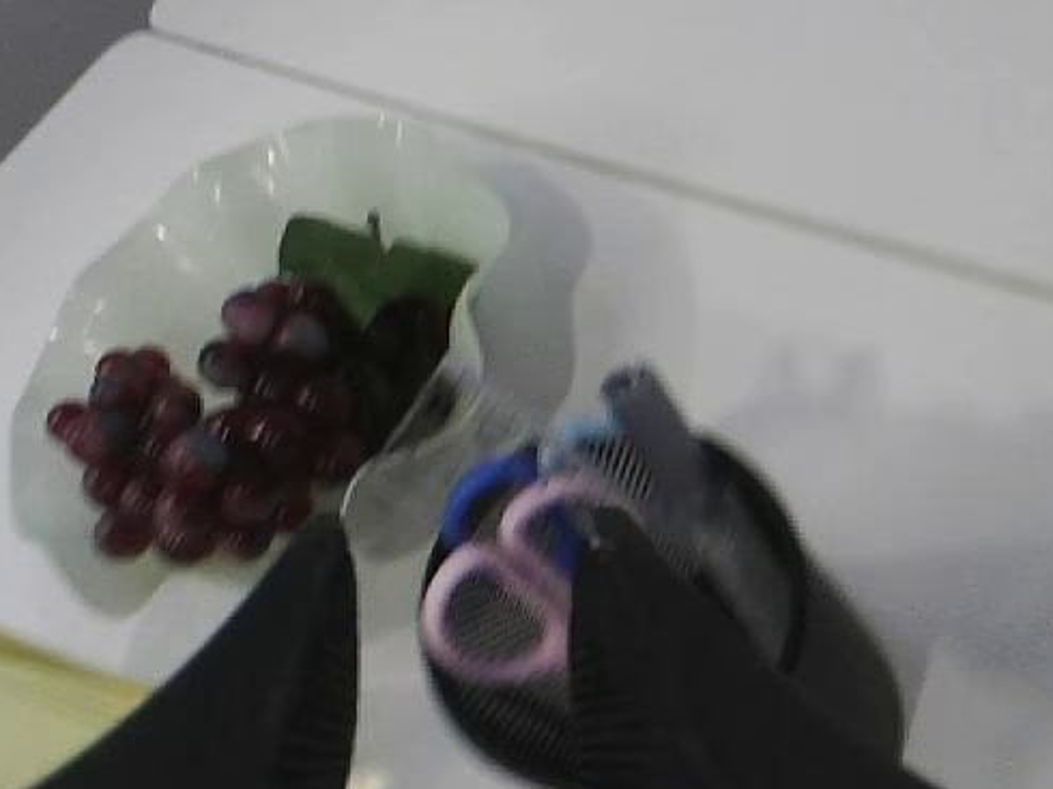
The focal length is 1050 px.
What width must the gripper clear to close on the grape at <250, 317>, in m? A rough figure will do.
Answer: 0.02 m
